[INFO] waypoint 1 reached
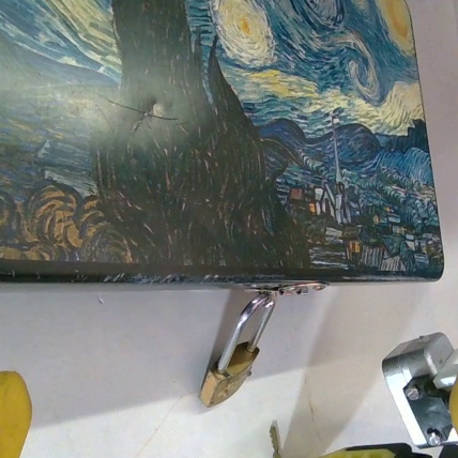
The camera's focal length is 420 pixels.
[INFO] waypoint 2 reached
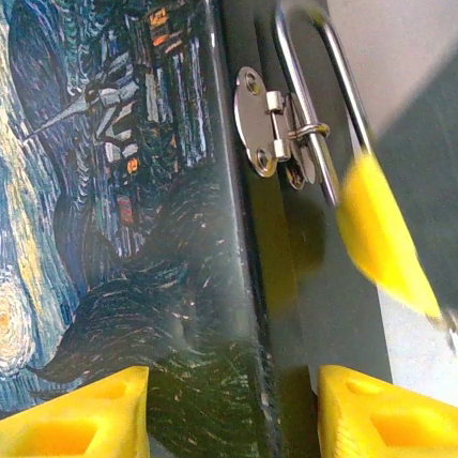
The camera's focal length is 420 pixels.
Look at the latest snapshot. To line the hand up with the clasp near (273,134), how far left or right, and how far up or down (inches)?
In the wrist camera view, aligning the jaws with the clasp near (273,134) takes a move of 0.3 inches to the right and 2.1 inches up.
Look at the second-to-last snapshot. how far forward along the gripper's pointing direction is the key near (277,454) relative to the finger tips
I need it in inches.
Measured along the approach axis, the fingertips are short of the key near (277,454) by 3.8 inches.
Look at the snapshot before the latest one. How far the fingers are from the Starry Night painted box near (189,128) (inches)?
The straight-line distance between the gripper tips and the Starry Night painted box near (189,128) is 2.9 inches.
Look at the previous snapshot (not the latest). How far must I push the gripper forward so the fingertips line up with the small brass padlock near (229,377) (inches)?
The forward distance from the fingertips along the gripper's axis to the small brass padlock near (229,377) is 3.1 inches.
